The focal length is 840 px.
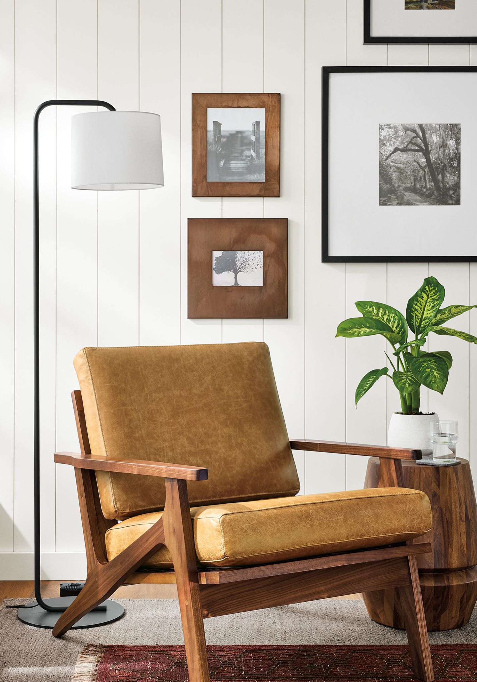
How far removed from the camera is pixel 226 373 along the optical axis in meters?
2.56

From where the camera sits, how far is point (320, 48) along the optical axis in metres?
3.18

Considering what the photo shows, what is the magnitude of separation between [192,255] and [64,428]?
0.82m

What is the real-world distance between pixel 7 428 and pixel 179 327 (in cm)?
76

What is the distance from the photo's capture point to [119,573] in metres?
2.16

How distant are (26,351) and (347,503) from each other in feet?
5.19

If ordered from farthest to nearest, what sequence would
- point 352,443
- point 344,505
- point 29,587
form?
point 29,587
point 352,443
point 344,505

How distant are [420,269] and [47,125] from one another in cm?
152

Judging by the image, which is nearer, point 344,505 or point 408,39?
point 344,505

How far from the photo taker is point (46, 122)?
3158 millimetres

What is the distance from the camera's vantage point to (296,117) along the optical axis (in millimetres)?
3189

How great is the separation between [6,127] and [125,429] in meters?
1.42

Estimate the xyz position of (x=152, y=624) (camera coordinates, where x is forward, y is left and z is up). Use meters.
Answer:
(2.62, 0.27, -0.89)

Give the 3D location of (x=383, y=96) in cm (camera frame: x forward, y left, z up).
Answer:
(318, -55, 92)

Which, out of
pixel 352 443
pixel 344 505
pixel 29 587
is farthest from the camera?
pixel 29 587

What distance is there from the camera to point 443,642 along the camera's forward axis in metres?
2.47

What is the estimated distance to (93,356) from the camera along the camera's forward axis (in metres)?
2.39

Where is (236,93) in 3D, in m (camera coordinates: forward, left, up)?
(3.16, 0.01, 0.93)

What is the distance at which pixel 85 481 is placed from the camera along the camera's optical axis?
2.34 m

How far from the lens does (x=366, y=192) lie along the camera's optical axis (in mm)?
3197

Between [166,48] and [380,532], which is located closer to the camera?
[380,532]

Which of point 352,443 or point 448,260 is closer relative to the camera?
point 352,443

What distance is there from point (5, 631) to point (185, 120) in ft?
6.26
